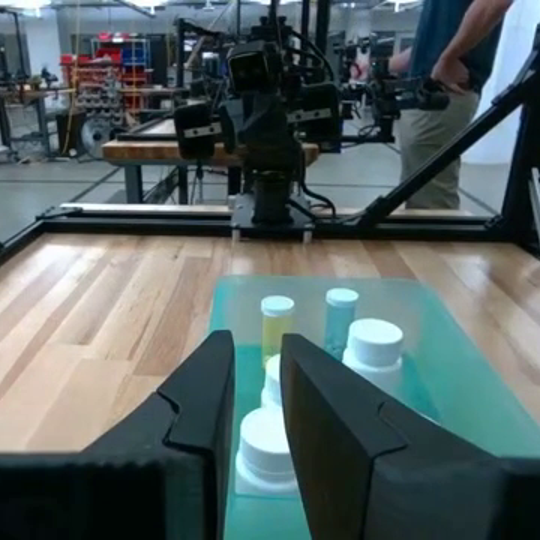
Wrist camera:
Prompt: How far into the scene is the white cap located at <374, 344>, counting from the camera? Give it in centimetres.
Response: Close to 33.0 centimetres.

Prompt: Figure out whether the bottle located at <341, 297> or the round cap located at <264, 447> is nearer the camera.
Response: Going with the round cap.

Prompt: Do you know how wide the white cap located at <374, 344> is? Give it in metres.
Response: It's about 0.036 metres across.

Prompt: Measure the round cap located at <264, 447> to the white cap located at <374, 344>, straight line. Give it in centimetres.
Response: Roughly 13.1 centimetres in a straight line.

